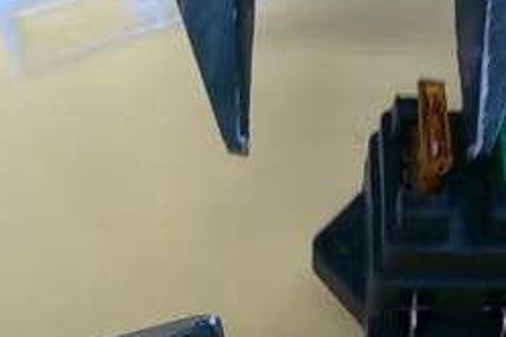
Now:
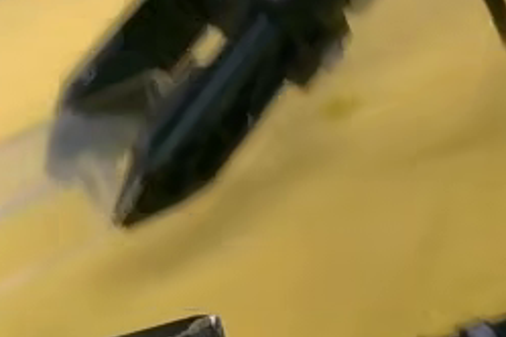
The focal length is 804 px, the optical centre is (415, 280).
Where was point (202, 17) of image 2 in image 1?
out of view
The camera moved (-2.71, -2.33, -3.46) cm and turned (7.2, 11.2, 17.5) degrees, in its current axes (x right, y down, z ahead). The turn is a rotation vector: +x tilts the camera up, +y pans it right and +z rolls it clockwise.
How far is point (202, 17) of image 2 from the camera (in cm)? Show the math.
Same point in image 1: out of view, so can't triangulate
Estimated depth: about 26.4 cm
